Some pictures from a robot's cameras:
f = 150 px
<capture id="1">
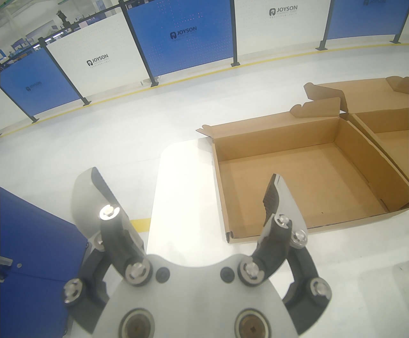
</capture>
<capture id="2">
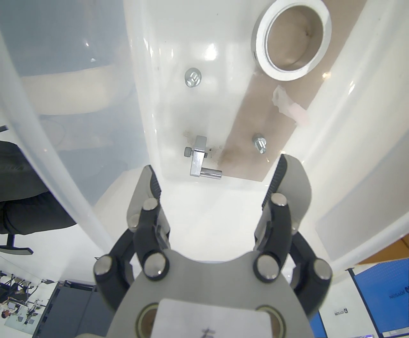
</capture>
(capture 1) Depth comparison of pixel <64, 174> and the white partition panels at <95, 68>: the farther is the white partition panels at <95, 68>.
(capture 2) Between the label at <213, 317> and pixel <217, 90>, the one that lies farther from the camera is pixel <217, 90>.
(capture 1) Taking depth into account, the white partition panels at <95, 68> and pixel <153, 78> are 3.4 ft apart.
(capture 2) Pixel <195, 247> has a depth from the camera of 1.1 ft.
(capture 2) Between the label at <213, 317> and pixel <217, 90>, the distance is 0.4 ft.
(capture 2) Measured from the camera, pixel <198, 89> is 0.4 ft away.
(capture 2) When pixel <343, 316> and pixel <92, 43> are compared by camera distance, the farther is pixel <343, 316>.
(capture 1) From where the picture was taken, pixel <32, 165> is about 6.7 ft away.
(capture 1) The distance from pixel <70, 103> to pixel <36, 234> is 11.5 ft.
